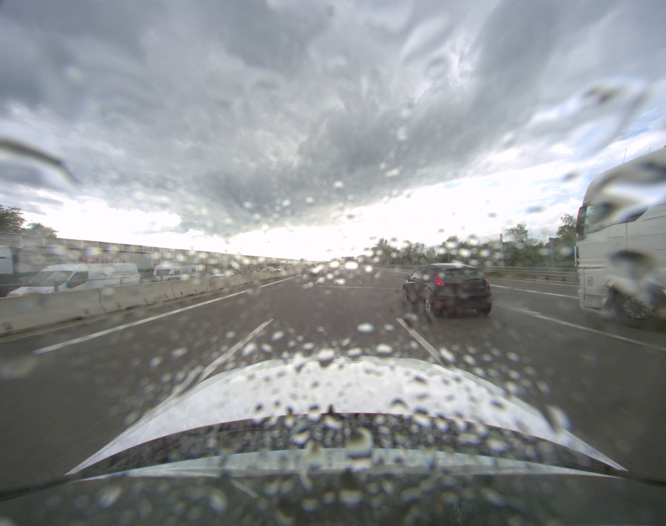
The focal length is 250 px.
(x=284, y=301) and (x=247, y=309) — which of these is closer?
(x=247, y=309)

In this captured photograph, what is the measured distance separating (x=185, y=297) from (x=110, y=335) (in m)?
6.09

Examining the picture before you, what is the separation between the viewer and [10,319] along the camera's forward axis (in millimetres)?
5552

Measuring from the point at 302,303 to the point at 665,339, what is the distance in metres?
9.08

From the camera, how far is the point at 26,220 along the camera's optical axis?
43997 mm

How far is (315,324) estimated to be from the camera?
248 inches

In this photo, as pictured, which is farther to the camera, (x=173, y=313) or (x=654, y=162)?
(x=173, y=313)

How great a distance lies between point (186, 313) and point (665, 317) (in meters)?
12.0

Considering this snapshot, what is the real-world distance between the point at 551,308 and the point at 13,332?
45.6ft

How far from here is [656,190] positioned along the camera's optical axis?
16.2 ft

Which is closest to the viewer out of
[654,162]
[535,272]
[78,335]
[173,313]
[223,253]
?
[654,162]

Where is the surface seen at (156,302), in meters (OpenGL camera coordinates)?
(-7.13, -1.59, -9.83)

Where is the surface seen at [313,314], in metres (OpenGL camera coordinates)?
(-0.71, -1.56, -7.44)

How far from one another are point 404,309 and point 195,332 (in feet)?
19.3

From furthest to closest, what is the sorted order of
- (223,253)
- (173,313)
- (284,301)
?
(223,253)
(284,301)
(173,313)

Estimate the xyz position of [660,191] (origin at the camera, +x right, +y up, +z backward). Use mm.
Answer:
(6146, 1314, -4746)

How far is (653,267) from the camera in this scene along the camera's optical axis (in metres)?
5.00

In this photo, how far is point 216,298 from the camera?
11883mm

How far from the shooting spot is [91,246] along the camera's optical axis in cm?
3383

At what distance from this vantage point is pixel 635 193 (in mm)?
5311

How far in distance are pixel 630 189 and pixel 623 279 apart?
6.30ft

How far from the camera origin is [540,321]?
6067 mm
